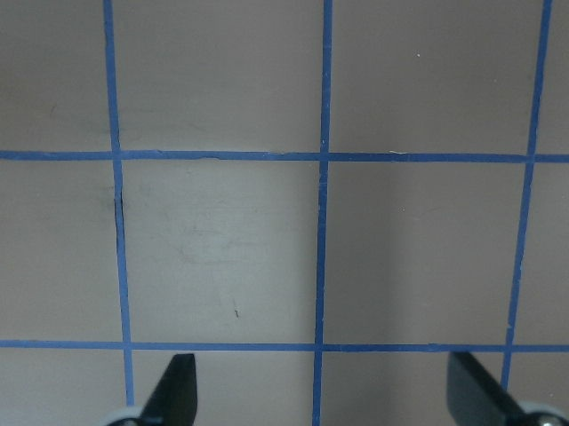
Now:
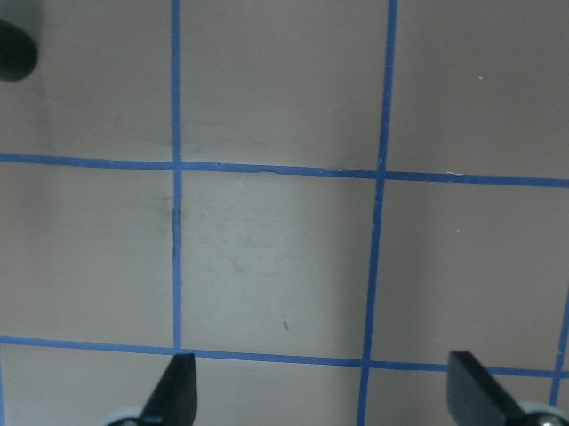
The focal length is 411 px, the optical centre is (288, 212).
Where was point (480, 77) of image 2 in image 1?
[417, 55]
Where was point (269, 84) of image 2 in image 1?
[207, 68]
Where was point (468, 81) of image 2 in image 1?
[406, 59]
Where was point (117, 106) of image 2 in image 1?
[51, 95]
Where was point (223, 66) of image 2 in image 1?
[158, 50]
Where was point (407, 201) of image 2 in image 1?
[351, 182]
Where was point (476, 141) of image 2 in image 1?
[417, 119]
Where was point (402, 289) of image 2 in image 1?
[351, 271]
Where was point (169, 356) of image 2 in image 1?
[119, 350]
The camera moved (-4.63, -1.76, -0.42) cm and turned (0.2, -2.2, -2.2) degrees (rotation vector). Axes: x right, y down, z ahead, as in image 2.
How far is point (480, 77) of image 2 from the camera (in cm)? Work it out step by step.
Match in image 1: (417, 55)
Lens distortion: small
With the camera's turn undone = (417, 55) rotated by (-0.2, 2.2, 2.2) degrees = (440, 60)
Shift in x = 440 - 480 = -40 px
Pixels from centre = 440 - 288 = 152 px
Depth = (focal length * move right - pixels from centre * move ahead) / shift = (411 * (-4.63) - 152 * (-0.42)) / (-40) = (-1902.93 - (-63.84)) / (-40) = -1839.09 / (-40) = 46.0 cm
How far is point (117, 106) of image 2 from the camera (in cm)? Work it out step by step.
Match in image 1: (51, 95)
Lens distortion: small
With the camera's turn undone = (51, 95) rotated by (-0.2, 2.2, 2.2) degrees = (76, 90)
Shift in x = 76 - 117 = -41 px
Pixels from centre = 76 - 288 = -212 px
Depth = (focal length * move right - pixels from centre * move ahead) / shift = (411 * (-4.63) - (-212) * (-0.42)) / (-41) = (-1902.93 - 89.04) / (-41) = -1991.97 / (-41) = 48.6 cm
